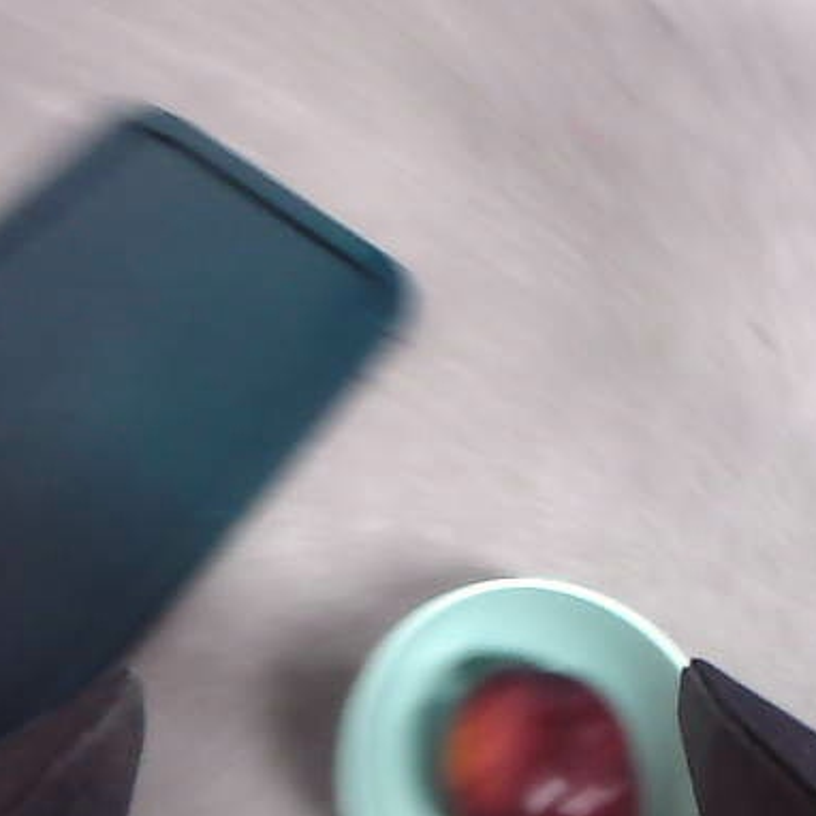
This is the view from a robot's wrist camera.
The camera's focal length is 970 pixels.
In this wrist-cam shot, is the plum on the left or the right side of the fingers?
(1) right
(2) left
1
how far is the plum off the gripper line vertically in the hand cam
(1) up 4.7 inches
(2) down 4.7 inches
2
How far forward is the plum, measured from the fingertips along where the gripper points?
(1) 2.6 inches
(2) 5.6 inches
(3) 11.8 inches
2
